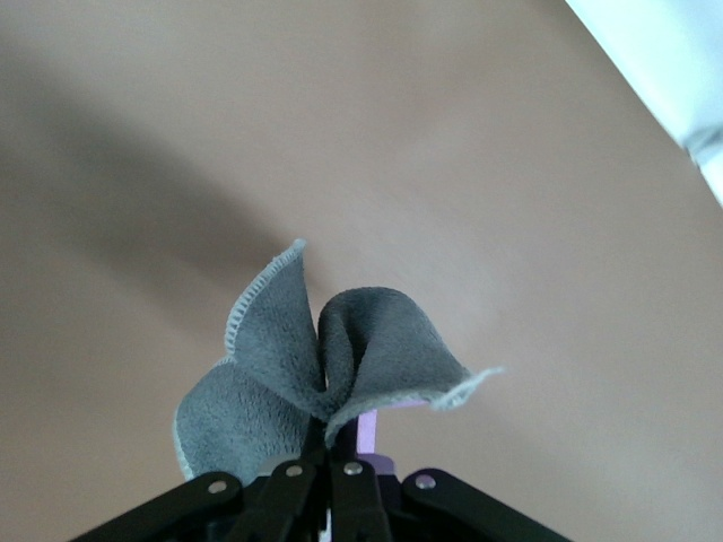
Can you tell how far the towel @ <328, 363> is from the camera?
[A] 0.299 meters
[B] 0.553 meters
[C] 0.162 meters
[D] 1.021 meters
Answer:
C
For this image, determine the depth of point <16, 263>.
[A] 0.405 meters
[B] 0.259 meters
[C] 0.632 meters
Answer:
A
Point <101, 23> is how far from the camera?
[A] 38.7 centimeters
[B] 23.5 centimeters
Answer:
A
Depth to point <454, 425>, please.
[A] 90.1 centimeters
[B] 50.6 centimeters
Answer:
B
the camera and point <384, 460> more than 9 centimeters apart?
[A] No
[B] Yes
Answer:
B
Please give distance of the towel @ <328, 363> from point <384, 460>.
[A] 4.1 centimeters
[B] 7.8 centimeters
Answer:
A
